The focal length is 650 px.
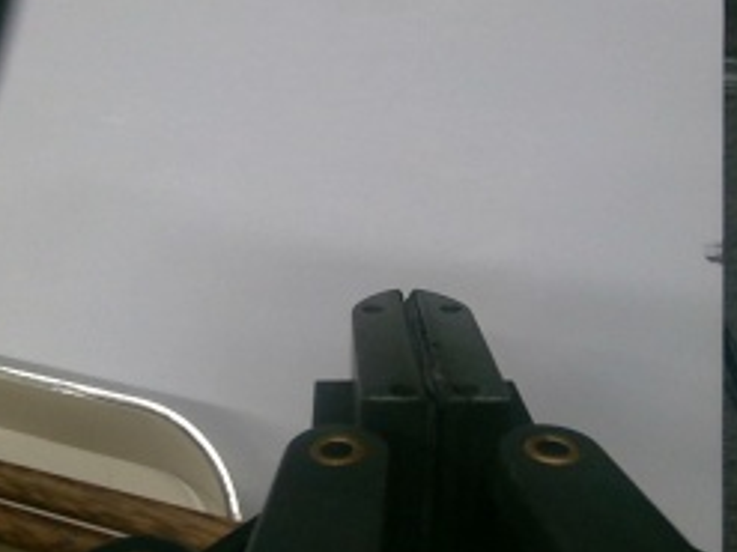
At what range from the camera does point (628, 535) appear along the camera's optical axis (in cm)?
5.8

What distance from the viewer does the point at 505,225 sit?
161 mm

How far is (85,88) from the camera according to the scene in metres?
0.207

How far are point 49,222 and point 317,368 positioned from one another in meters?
0.091

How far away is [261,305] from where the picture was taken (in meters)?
0.156

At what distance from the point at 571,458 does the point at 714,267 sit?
10.0 centimetres

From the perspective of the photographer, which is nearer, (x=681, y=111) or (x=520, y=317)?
(x=520, y=317)

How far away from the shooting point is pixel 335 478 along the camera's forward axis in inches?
2.58

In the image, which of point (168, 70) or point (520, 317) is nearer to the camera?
point (520, 317)

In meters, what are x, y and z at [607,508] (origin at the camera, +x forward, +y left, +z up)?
(0.061, -0.023, -0.022)

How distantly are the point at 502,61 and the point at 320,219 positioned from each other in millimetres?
75

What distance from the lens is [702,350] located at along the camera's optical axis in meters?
0.139

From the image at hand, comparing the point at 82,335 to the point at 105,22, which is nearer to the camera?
the point at 82,335

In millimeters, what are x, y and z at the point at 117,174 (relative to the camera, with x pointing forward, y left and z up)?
(184, 72, 29)

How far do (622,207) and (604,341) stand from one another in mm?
38

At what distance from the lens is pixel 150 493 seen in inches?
5.17

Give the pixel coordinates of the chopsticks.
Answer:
(19, 490)

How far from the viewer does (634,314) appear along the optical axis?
145 millimetres

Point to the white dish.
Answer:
(91, 407)
